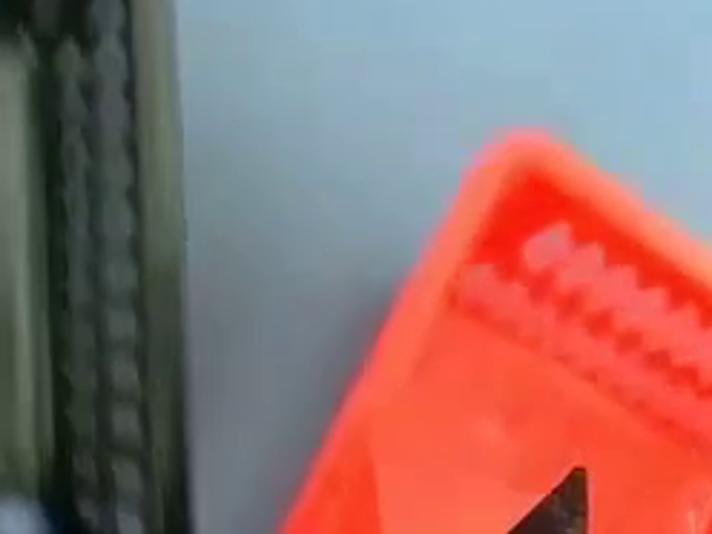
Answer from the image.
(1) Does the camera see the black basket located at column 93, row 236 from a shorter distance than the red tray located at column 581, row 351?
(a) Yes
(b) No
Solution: (a)
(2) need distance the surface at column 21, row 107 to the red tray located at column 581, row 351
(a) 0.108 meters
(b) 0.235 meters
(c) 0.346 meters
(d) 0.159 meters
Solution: (a)
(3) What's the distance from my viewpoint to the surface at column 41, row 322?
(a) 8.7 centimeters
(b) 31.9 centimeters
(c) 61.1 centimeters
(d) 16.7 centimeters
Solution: (d)
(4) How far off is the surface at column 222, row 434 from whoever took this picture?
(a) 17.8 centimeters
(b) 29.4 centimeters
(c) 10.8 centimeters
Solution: (a)
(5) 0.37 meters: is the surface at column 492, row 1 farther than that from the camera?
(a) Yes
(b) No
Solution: (b)
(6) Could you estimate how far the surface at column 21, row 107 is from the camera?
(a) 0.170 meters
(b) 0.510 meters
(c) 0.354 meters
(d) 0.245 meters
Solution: (a)
